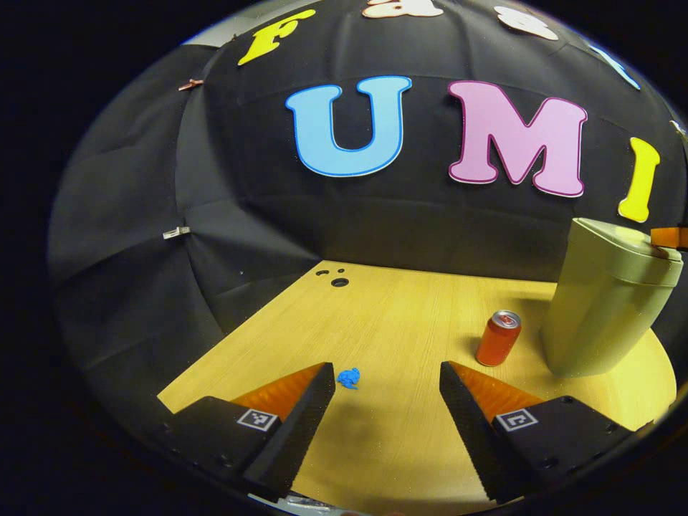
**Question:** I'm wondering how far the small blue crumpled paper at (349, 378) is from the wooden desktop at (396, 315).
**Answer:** ~220 mm

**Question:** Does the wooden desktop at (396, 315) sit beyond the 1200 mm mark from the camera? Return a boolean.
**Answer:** False

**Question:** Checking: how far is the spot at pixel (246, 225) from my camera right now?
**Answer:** ~775 mm

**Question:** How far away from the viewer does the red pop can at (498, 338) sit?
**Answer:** ~283 mm

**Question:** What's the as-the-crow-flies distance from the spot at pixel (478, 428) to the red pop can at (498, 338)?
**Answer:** ~296 mm

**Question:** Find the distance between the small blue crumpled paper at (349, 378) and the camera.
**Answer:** ~346 mm

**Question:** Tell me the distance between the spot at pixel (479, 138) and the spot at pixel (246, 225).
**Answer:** ~775 mm

